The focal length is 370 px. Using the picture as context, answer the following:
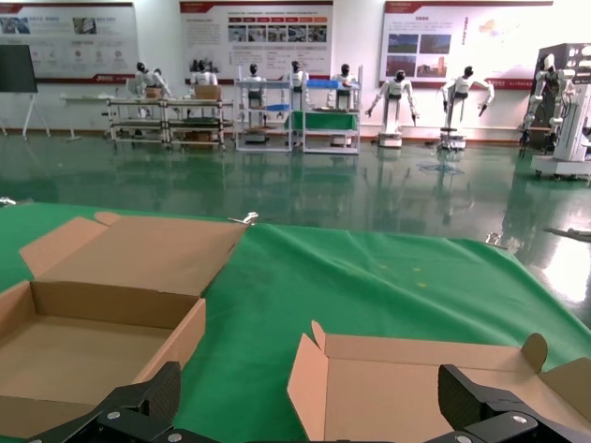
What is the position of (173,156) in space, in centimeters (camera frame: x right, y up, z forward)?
(-168.7, 89.7, 509.3)

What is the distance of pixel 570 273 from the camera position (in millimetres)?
2284

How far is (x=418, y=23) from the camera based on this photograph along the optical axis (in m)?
5.251

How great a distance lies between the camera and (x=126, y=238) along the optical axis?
1.934ft

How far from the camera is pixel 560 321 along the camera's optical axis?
0.511 m

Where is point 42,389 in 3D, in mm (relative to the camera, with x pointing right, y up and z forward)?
(-263, -175, 379)

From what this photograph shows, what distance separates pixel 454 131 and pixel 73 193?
4.997 metres

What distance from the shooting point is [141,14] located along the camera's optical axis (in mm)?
5624

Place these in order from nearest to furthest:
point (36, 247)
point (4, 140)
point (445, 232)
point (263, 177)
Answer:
point (36, 247) → point (445, 232) → point (263, 177) → point (4, 140)

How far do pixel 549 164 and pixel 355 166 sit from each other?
2322mm

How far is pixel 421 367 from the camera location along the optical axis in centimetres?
42.5

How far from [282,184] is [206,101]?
2.112 meters

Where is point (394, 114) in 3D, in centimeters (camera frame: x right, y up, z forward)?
(146.4, 157.6, 539.8)

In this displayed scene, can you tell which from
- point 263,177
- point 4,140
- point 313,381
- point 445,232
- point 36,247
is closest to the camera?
point 313,381

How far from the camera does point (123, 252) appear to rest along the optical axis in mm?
551

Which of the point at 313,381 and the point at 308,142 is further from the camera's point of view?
the point at 308,142

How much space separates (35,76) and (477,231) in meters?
7.023

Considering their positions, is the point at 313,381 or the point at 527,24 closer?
the point at 313,381

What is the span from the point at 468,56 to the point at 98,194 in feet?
17.118

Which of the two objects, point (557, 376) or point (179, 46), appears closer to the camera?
point (557, 376)

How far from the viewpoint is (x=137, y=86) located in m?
5.665

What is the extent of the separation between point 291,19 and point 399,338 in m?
5.878

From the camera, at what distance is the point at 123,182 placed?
3.963 metres
